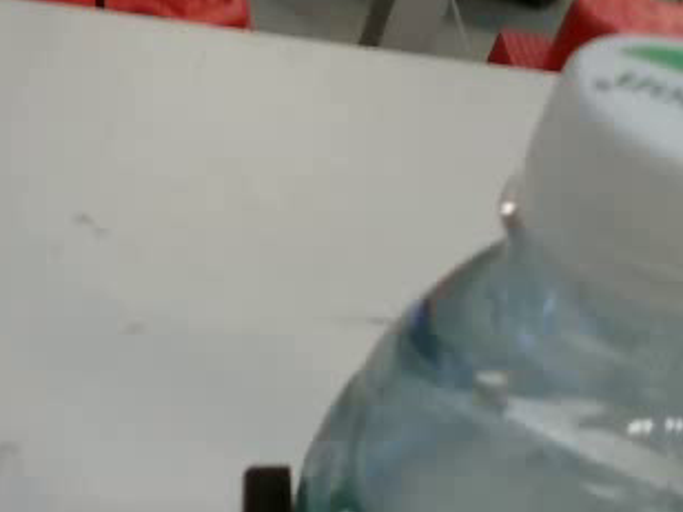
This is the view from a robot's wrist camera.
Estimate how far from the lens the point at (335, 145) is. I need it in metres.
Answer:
0.484 m.
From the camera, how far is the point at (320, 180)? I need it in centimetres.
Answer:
46.5 cm.
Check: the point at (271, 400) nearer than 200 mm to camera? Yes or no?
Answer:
No.
